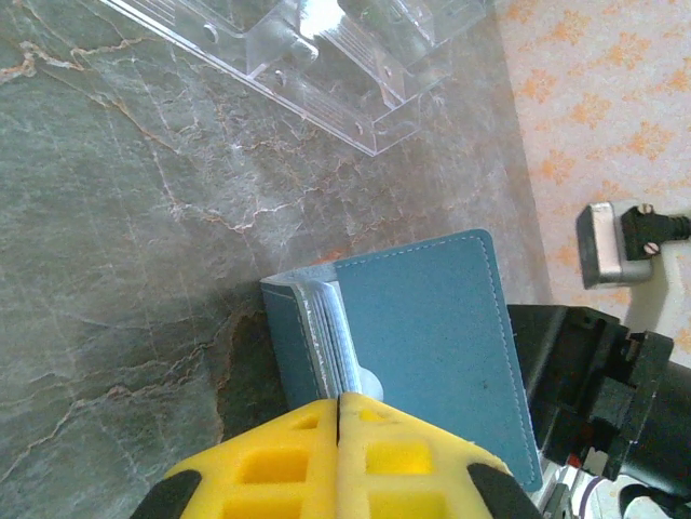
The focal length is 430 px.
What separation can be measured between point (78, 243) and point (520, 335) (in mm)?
164

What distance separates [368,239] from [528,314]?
0.289 feet

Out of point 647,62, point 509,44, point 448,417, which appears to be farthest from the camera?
point 509,44

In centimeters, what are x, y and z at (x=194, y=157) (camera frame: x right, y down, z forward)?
(-5.0, -3.5, 14.5)

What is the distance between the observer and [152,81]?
0.137m

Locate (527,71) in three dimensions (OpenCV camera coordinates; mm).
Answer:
(314, -316, 707)

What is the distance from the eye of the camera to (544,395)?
0.174 m

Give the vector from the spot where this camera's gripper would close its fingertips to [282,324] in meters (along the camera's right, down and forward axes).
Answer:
(-0.020, -0.014, 0.043)

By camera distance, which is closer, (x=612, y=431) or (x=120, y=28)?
(x=120, y=28)

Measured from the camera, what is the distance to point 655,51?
0.604m

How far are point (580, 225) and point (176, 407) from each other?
20.9 cm

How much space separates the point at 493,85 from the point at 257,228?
0.510 m

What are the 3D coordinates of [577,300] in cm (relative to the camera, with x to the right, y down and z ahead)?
(36.3, 6.0, 64.7)

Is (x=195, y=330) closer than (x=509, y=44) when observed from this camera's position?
Yes

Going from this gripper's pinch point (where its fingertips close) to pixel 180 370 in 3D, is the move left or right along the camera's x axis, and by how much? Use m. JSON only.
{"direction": "left", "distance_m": 0.049}

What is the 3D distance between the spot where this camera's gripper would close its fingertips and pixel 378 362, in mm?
55

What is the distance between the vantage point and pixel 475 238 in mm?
145

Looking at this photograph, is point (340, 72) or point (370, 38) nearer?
point (340, 72)

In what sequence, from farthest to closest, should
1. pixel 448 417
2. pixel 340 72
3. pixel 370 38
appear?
pixel 370 38 → pixel 340 72 → pixel 448 417

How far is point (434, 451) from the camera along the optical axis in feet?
0.223

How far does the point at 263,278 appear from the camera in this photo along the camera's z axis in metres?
0.160

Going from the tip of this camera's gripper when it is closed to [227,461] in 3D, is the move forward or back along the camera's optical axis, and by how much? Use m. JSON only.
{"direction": "back", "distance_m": 0.028}

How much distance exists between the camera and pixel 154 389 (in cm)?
11.9

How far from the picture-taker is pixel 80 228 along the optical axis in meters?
0.111

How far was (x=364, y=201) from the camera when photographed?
0.233 meters

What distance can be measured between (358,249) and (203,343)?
0.104m

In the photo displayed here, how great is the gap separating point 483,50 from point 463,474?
0.594 metres
